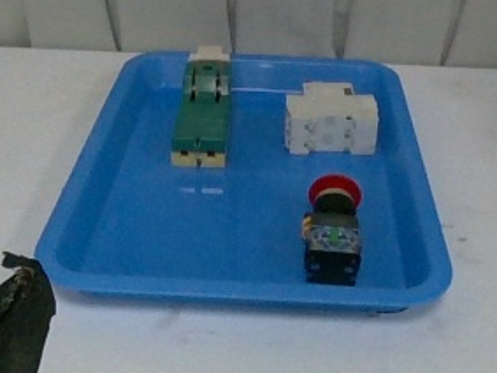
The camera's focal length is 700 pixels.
How wide must the gripper open to fit around the white blocky component @ (327, 118)?
(A) 78 millimetres (B) 158 millimetres
Answer: A
Find the real distance, not the image one, between the white blocky component @ (327, 118) and the blue tray @ (141, 227).
(A) 94 millimetres (B) 178 millimetres (C) 50 millimetres
Answer: B
What's the camera's distance to the blue tray @ (141, 227)?
(A) 248 millimetres (B) 512 millimetres
Answer: B
